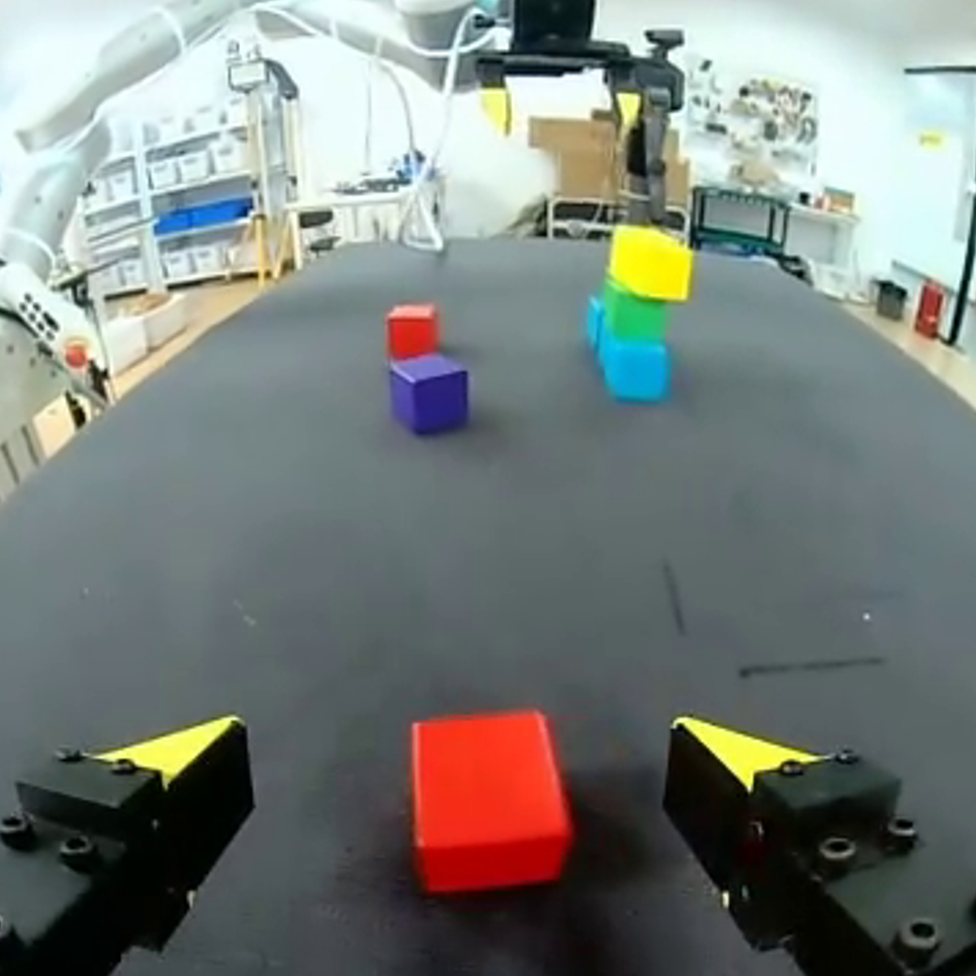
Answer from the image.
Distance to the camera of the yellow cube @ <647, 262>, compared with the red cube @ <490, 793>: farther.
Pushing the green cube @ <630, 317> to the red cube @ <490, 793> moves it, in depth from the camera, closer
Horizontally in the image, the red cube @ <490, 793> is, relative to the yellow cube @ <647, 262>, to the left.
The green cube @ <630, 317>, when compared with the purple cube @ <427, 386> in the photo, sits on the right.
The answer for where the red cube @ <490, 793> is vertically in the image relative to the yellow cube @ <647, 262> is down.
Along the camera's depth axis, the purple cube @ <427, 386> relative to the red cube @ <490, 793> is farther.
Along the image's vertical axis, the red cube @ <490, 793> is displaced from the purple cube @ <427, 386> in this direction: down.
